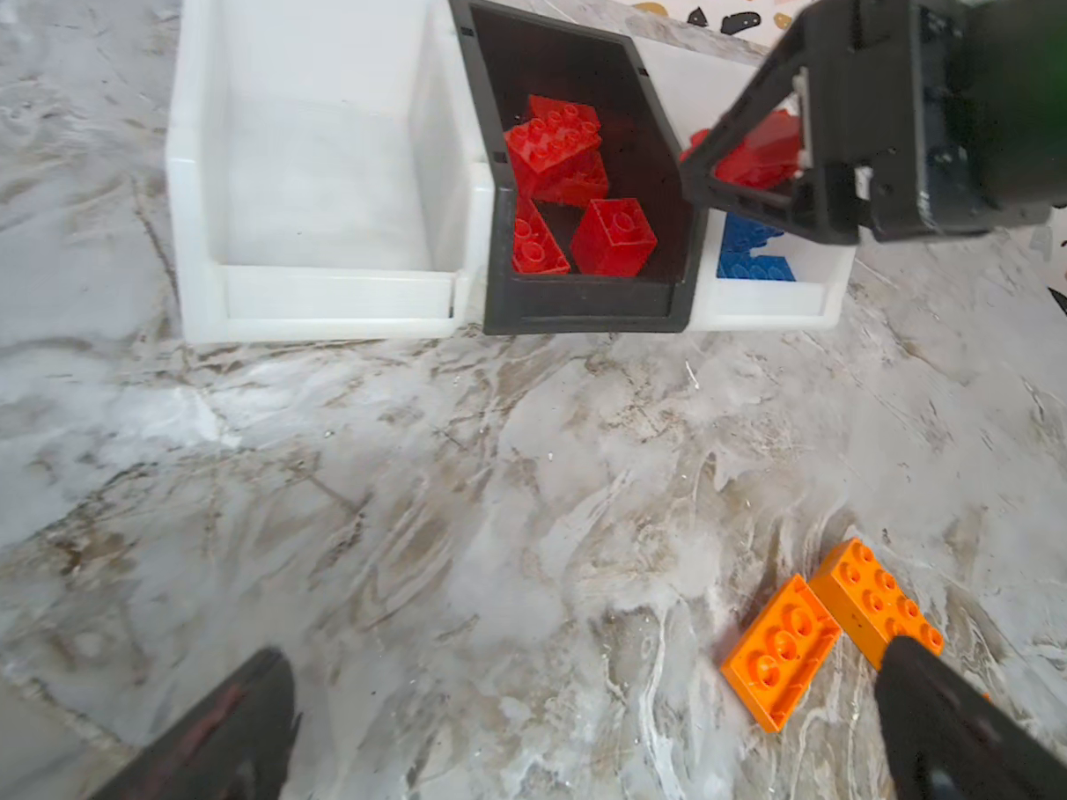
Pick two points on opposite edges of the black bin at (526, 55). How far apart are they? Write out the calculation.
Physical span ≈ 18.4 cm
Edges: (568, 24), (600, 330)
Span in the image = √((600 − 568)² + (330 − 24)²) = 308 px
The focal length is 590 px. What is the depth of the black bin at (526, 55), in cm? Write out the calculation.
Distance = focal length × physical span ÷ span in the image = 590 × 18.4 ÷ 308 = 35.2 cm
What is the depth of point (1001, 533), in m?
0.40
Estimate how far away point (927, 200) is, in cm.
15.3
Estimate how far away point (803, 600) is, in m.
0.30
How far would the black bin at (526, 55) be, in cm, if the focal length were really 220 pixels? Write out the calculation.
Distance = focal length × physical span ÷ span in the image = 220 × 18.4 ÷ 308 = 13.1 cm
